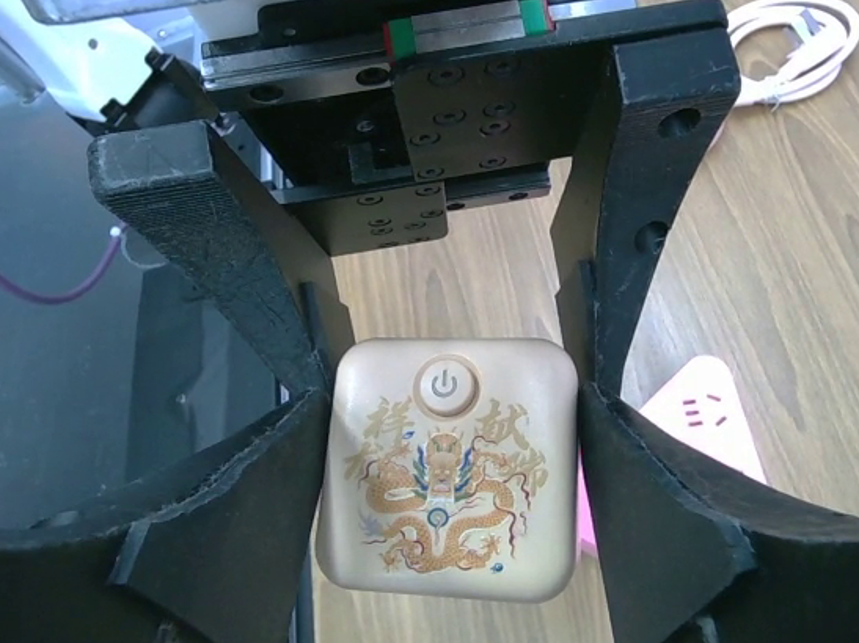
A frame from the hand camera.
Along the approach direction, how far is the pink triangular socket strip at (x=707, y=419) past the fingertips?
9.6 cm
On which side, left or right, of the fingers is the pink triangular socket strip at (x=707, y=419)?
right
